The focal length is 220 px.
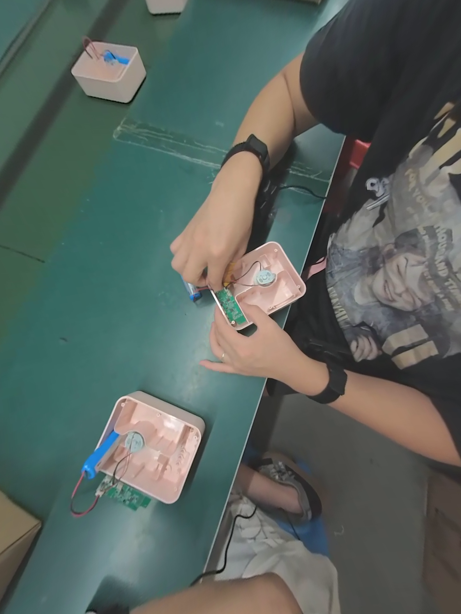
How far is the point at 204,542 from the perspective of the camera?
0.969 ft

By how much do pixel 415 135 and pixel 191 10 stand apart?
2.087 ft

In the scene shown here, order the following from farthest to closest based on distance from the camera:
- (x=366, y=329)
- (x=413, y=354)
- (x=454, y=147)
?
(x=366, y=329), (x=413, y=354), (x=454, y=147)

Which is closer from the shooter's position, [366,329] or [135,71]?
[366,329]

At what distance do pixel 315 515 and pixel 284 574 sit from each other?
28.4 cm

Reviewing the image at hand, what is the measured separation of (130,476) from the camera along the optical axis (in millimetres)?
292

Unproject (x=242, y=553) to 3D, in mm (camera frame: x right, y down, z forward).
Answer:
(24, 492, 435)

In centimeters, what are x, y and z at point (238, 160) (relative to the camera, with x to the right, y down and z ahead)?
(1.0, -18.7, 27.8)

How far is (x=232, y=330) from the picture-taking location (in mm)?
301

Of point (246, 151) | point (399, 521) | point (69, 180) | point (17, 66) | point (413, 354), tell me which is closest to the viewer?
point (246, 151)

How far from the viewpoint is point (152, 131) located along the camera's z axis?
0.441 m

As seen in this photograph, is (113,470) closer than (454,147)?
No

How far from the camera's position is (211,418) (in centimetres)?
33.7

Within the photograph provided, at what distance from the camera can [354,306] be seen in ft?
1.313

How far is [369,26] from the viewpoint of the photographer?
0.215m

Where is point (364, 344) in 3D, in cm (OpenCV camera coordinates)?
(24.2, 6.7, 39.3)

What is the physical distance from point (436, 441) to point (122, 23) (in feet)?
3.449

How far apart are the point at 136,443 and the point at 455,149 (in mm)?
480

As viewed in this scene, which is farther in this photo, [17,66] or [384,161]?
[17,66]

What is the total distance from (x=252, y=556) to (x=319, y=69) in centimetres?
80.6

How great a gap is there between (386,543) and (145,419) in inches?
39.56

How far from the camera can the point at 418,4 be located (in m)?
0.178

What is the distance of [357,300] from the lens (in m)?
0.395
